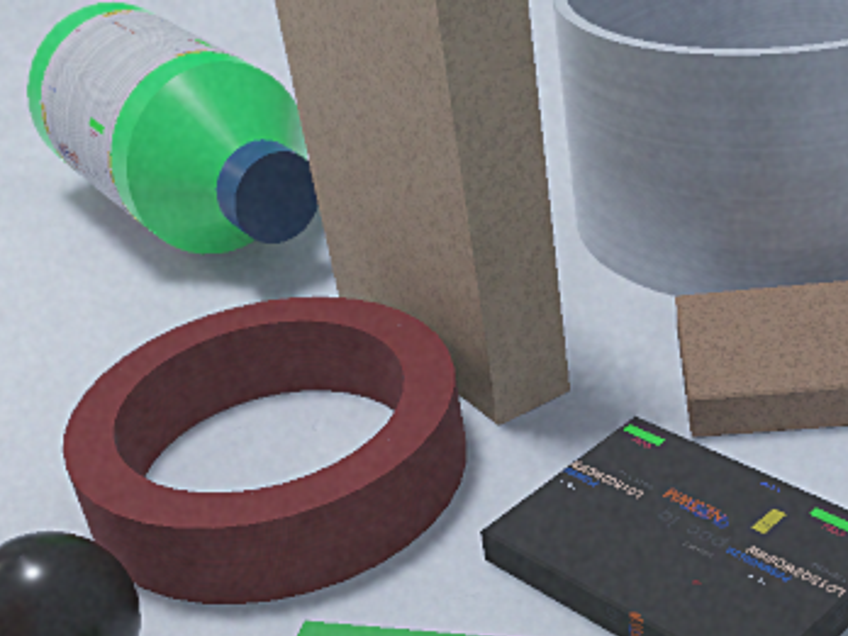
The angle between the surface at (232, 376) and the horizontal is 90°.
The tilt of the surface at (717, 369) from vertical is 90°.
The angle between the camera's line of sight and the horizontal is 31°.
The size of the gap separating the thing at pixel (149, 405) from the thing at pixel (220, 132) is 4.1 centimeters.
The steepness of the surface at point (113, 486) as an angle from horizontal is 0°.
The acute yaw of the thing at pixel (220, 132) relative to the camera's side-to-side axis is 57°.
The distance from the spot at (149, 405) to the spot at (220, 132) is 10.4 centimeters.
